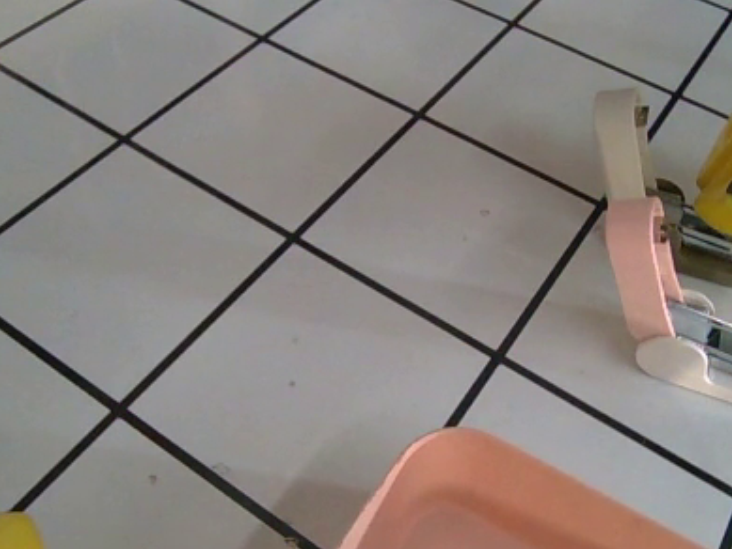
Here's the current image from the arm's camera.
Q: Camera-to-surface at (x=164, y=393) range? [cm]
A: 27.3 cm.
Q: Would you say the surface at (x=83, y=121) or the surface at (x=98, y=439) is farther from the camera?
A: The surface at (x=83, y=121).
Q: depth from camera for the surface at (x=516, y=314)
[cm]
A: 30.0 cm.
